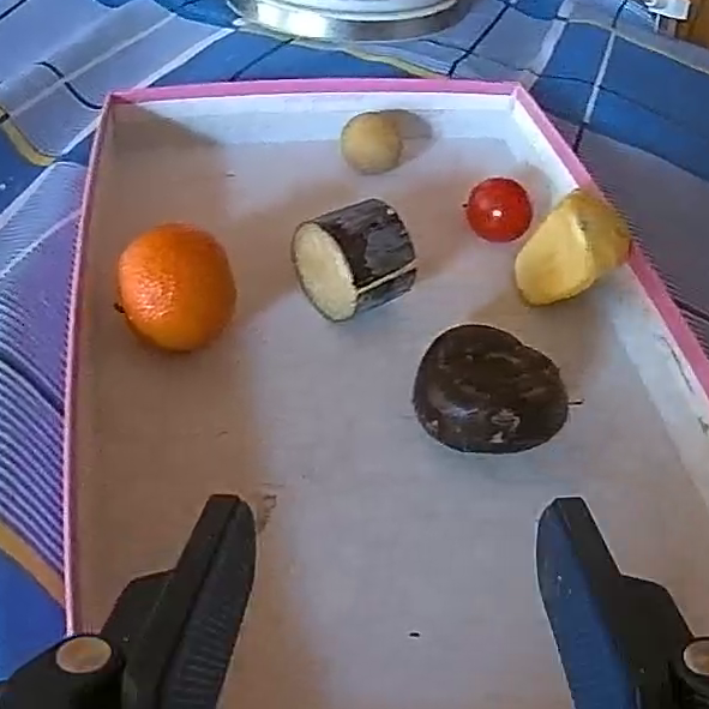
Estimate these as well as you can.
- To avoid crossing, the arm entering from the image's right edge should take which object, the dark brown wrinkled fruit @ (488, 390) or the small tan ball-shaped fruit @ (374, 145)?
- the dark brown wrinkled fruit
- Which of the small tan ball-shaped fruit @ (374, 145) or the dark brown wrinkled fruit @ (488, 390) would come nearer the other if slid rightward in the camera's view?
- the small tan ball-shaped fruit
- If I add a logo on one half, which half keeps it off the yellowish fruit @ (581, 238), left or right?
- left
